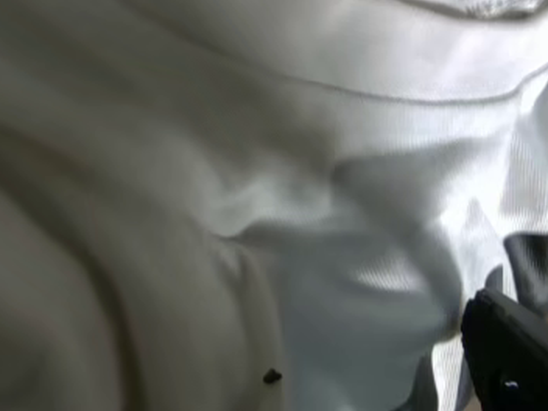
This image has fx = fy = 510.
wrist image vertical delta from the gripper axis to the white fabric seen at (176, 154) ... Up by 22 mm
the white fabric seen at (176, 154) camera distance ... 106 mm
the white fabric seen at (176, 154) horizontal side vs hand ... Left
